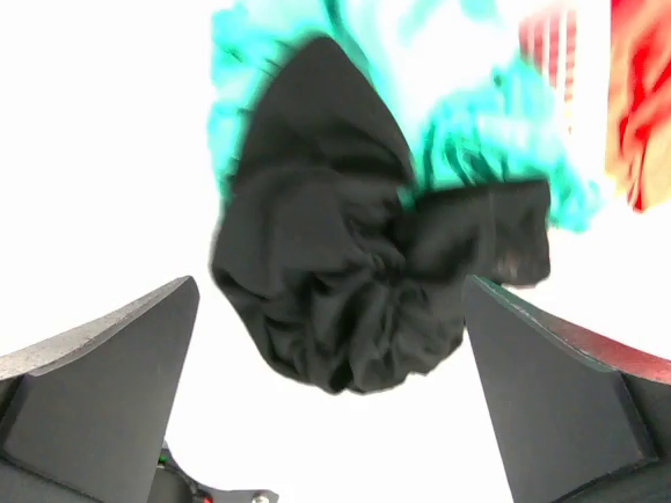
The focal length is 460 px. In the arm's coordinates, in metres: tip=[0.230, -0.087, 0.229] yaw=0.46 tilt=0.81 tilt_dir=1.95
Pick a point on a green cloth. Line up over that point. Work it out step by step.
Green cloth: at (413, 13)
Spot straight below the gripper: (315, 248)
Gap right in the picture ≈ 0.056 m
Gap up in the picture ≈ 0.134 m
Picture right, in the arm's axes = (cos(yaw), sin(yaw)) = (cos(0.46), sin(0.46)) = (0.896, 0.444)
Picture up, in the arm's axes = (-sin(yaw), cos(yaw)) = (-0.444, 0.896)
Move = gap right × picture right + gap up × picture up = 0.056 × (0.896, 0.444) + 0.134 × (-0.444, 0.896) = (-0.009, 0.145) m
New position = tip + move = (0.230, -0.087) + (-0.009, 0.145) = (0.221, 0.058) m
Distance to move = √((-0.009)² + 0.145²) = 0.145 m
Lined up before the move (within 0.02 m)? 0.145 ≥ 0.02, so no
